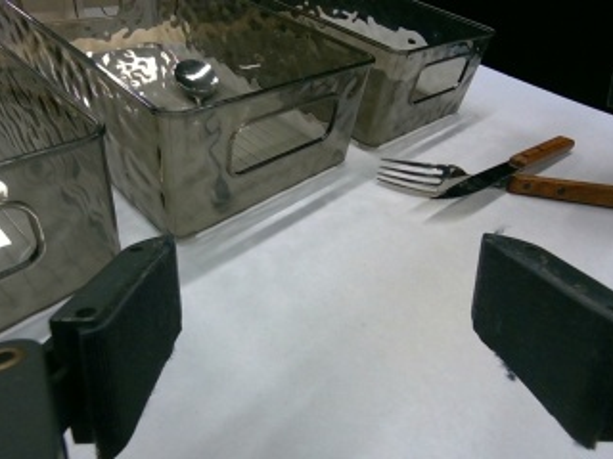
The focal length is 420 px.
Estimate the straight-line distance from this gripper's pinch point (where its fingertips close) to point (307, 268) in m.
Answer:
0.111

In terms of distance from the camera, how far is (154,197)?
210mm

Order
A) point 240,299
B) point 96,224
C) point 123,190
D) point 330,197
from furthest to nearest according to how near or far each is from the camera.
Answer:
1. point 330,197
2. point 123,190
3. point 240,299
4. point 96,224

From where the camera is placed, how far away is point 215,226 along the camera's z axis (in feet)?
0.774

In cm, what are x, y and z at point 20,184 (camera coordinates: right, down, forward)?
(-9.8, -1.5, 13.8)

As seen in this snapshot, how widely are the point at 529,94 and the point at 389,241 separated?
1.154 feet

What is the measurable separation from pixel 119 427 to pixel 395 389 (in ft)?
0.447

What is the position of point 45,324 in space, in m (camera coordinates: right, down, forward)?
(-0.112, 0.040, 0.173)

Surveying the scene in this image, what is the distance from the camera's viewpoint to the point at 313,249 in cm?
23.6

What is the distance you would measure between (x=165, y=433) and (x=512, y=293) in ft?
0.425

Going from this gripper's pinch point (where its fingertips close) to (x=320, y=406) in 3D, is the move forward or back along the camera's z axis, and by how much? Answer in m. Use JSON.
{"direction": "forward", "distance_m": 0.055}

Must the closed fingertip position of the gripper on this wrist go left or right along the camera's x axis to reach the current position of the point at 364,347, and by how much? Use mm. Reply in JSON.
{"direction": "right", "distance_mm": 21}

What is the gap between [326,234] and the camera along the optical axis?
24.8cm

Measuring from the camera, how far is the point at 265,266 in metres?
0.220

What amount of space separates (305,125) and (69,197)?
0.192m

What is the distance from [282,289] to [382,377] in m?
0.063

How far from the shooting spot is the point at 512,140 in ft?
1.259

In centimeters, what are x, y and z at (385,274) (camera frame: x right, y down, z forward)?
(4.4, 2.5, 23.0)

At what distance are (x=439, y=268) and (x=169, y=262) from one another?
0.184m

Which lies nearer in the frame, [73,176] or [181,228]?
[73,176]

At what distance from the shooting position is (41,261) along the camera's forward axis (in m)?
0.161

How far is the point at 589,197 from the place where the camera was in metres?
0.313

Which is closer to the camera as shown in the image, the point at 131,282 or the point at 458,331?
the point at 131,282

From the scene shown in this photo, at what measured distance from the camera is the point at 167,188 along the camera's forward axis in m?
0.198

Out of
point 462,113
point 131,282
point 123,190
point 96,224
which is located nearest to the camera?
point 131,282

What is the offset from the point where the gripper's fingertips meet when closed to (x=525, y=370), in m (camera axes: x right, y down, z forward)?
(0.038, 0.021, -0.030)

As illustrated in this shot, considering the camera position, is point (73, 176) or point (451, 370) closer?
point (73, 176)
